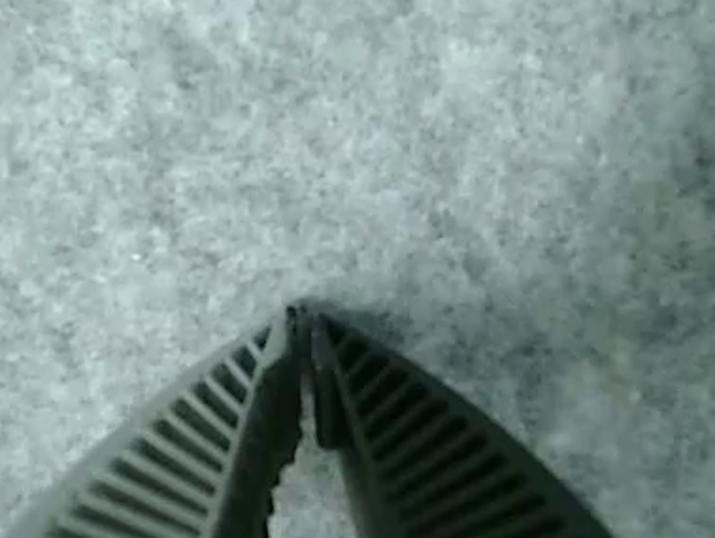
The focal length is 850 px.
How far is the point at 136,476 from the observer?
110mm

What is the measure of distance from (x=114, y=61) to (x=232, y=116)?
18 mm

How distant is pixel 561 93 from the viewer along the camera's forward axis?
12.6cm

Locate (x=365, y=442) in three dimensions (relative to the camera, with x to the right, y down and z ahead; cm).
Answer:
(0.1, 2.3, 11.5)

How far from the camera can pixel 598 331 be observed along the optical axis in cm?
13.6

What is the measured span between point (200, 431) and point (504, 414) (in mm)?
50

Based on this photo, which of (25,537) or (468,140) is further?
(468,140)

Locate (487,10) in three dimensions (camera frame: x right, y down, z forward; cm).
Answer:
(1.8, -3.5, 11.5)

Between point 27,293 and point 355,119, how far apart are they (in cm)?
5.9

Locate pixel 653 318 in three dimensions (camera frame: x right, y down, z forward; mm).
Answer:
(47, 8, 135)

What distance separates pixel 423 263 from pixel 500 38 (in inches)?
1.39

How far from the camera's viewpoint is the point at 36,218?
0.133m

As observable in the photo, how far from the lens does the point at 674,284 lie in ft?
0.438

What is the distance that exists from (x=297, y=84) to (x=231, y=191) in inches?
0.88

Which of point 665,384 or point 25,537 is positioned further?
point 665,384

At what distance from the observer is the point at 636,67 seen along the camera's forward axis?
0.125m

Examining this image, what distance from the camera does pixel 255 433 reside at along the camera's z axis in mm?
117

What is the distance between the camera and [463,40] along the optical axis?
0.120 meters

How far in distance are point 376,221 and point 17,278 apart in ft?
0.188

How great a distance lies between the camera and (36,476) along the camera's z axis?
14.5cm
